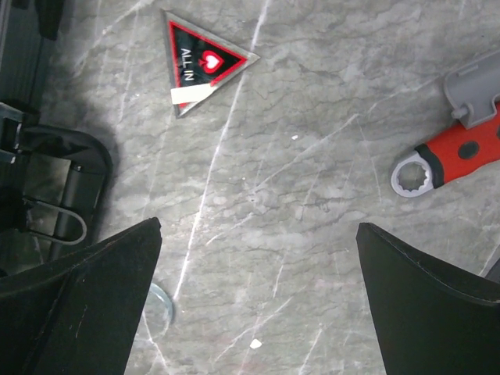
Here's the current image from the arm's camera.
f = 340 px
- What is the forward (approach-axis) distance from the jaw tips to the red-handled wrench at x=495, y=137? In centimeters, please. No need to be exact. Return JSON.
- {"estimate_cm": 9}
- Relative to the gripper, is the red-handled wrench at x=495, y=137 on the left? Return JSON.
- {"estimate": false}
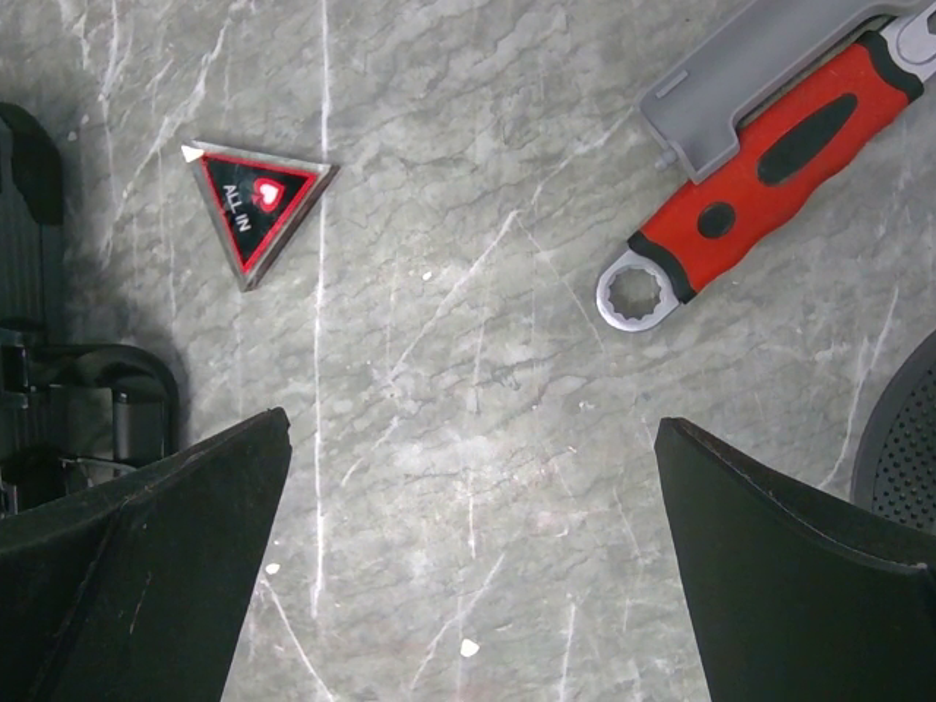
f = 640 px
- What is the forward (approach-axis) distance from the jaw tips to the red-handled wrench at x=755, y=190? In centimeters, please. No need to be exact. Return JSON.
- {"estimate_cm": 11}
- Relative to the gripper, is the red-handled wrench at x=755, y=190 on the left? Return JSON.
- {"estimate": false}
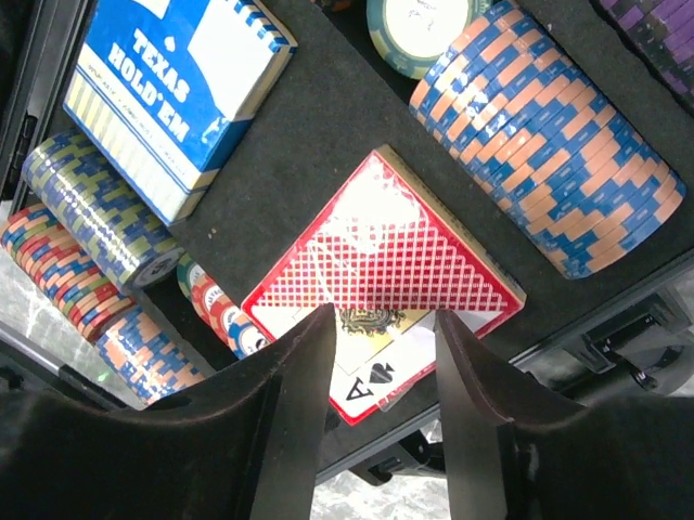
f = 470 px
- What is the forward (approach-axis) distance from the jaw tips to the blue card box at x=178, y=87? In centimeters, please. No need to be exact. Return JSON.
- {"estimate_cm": 6}
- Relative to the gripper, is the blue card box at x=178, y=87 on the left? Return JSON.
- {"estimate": true}
